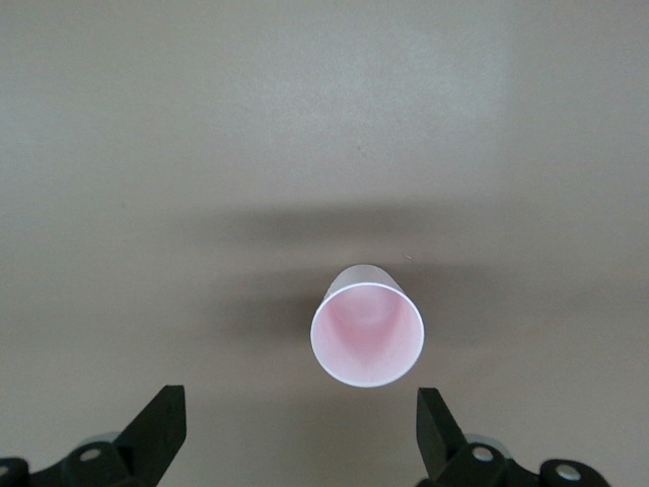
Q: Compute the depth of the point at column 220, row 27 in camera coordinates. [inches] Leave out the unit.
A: 11.8
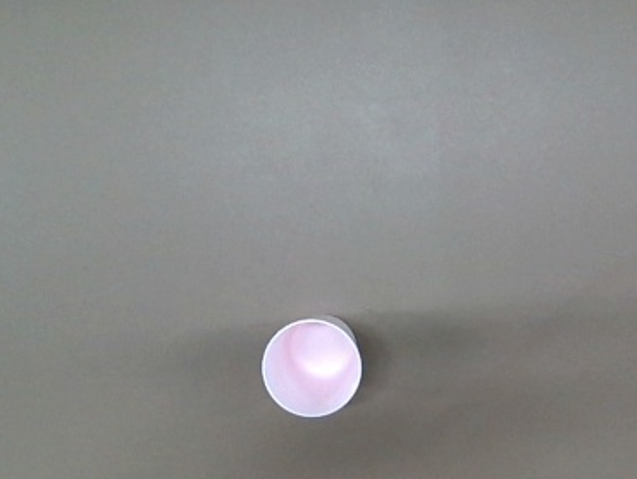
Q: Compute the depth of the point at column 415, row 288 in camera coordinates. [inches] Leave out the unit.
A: 23.0
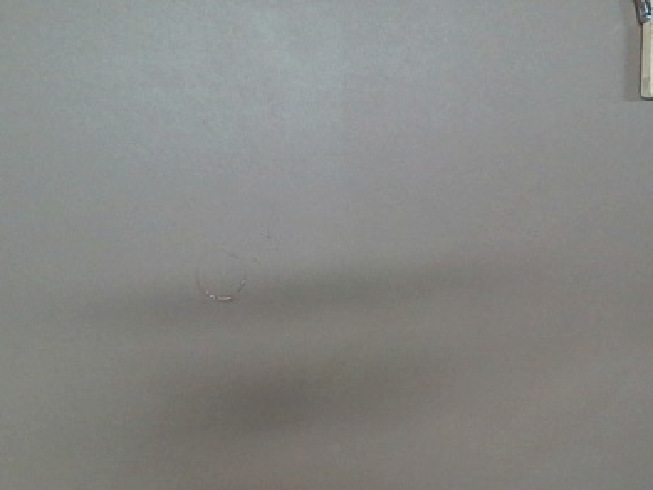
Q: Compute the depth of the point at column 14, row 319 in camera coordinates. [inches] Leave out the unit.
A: 22.0
